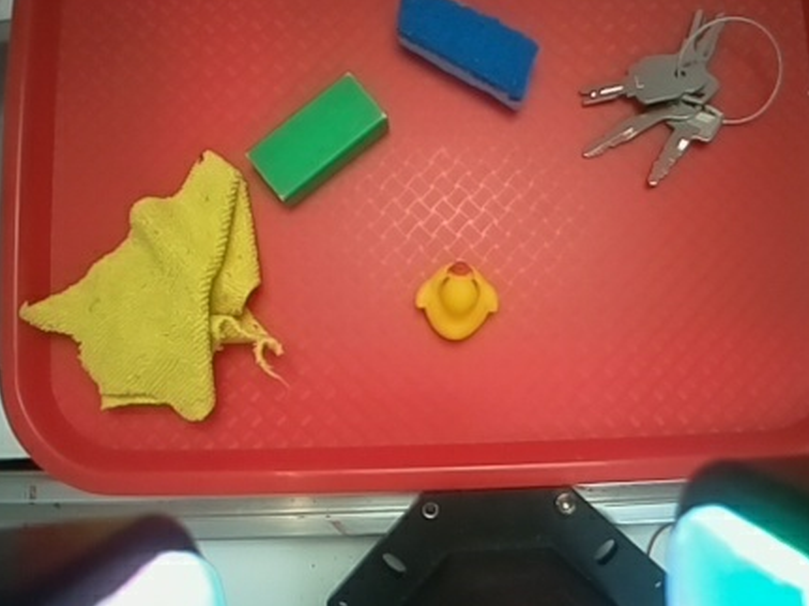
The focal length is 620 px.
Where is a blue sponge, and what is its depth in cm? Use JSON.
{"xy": [468, 44], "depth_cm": 27.4}
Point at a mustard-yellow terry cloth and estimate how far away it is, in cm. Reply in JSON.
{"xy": [156, 299], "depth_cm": 25.5}
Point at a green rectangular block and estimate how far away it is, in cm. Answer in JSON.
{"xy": [316, 139], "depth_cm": 26.7}
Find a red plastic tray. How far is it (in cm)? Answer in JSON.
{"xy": [635, 381], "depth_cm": 27.8}
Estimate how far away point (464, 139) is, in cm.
28.3
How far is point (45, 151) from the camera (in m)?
0.277
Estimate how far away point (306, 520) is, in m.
0.270
